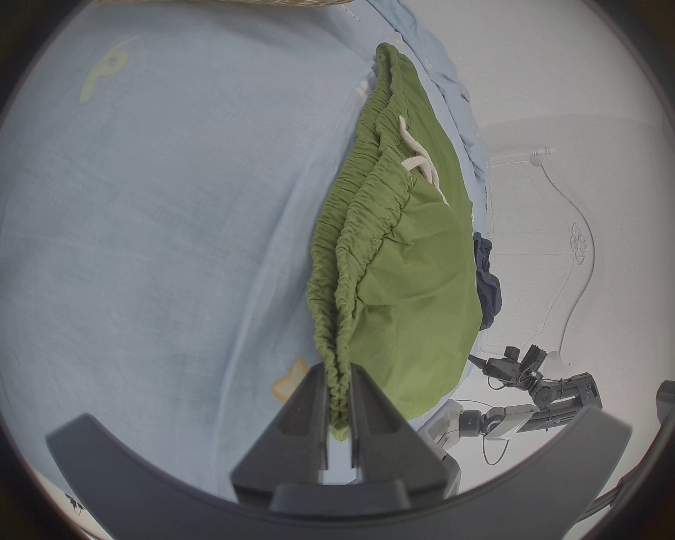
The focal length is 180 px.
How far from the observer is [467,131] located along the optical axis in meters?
0.495

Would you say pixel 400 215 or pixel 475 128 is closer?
pixel 400 215

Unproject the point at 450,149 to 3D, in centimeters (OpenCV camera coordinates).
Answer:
(19.5, -20.8, 24.7)

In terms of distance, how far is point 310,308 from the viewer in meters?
0.092

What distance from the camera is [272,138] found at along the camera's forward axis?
0.082 metres

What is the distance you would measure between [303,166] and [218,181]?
4.8cm

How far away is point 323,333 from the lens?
3.44 inches

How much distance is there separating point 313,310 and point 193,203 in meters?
0.075

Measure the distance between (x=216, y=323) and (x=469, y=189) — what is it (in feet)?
2.349

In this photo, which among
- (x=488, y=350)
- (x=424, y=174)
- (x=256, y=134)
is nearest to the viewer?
(x=256, y=134)

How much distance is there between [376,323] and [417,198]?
8.9 centimetres

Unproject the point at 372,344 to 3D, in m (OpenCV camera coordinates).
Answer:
(0.022, 0.046, 0.109)

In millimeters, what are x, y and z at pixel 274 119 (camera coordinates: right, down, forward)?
(-35, -85, 81)

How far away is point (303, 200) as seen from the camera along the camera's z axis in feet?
0.322

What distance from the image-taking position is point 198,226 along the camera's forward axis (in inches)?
2.53

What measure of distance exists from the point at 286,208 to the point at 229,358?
0.080 meters

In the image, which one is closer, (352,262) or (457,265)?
(352,262)

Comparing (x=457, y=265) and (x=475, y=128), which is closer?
(x=457, y=265)

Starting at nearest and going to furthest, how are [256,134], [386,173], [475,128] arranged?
[256,134] < [386,173] < [475,128]

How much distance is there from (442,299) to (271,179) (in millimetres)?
156

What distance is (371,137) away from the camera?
118mm

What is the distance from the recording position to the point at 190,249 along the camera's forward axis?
63 mm

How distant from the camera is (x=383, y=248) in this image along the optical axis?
108 mm
